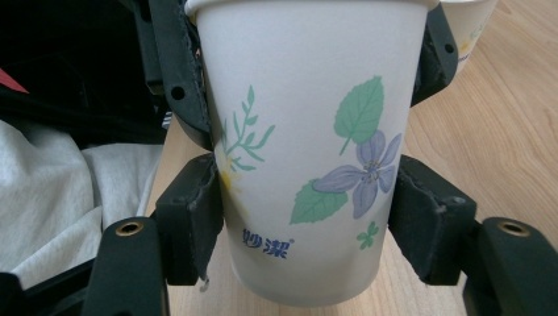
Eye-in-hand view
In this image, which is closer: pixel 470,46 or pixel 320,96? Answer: Pixel 320,96
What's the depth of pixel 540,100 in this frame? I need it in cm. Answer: 24.2 centimetres
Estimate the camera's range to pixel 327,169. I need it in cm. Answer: 6.9 centimetres
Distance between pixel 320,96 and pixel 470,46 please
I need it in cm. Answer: 26.8 centimetres
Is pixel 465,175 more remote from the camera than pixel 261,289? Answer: Yes
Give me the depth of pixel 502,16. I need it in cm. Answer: 32.3 centimetres
